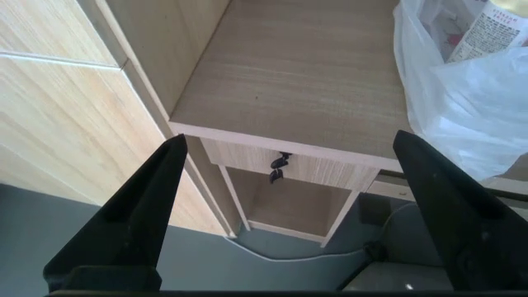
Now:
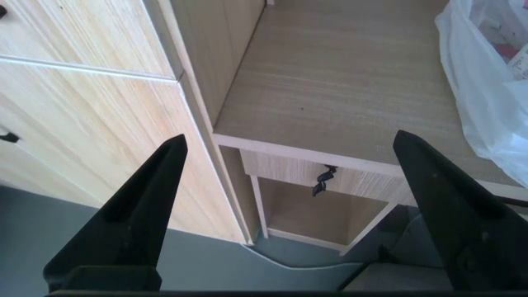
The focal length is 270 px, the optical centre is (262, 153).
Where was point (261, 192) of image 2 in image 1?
[234, 183]
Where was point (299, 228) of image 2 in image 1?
[279, 221]
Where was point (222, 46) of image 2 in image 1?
[175, 37]
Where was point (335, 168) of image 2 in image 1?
[288, 155]
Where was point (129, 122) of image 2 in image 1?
[88, 111]
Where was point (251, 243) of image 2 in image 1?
[233, 236]
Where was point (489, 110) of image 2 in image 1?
[425, 96]
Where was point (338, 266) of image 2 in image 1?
[319, 258]
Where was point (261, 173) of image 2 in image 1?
[226, 162]
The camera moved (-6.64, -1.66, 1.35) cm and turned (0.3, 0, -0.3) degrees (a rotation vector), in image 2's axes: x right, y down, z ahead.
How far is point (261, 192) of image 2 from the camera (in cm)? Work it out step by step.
In image 1: (234, 183)
Lens distortion: small
Corrected for the turn = (234, 183) rotated by (-0.3, 0, 0.3) degrees = (234, 184)
Shift in x = 234 - 261 = -27 px
Pixels from centre = 234 - 262 = -28 px
Depth = (focal length * move right - pixels from centre * move ahead) / shift = (270 * (-6.64) - (-28) * 1.35) / (-27) = (-1792.8 - (-37.8)) / (-27) = -1755 / (-27) = 65.0 cm
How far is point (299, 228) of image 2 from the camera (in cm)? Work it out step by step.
In image 1: (279, 221)
Lens distortion: small
Corrected for the turn = (279, 221) rotated by (-0.3, 0, 0.3) degrees = (279, 223)
Shift in x = 279 - 299 = -20 px
Pixels from centre = 279 - 262 = 17 px
Depth = (focal length * move right - pixels from centre * move ahead) / shift = (270 * (-6.64) - 17 * 1.35) / (-20) = (-1792.8 - 22.95) / (-20) = -1815.75 / (-20) = 90.8 cm
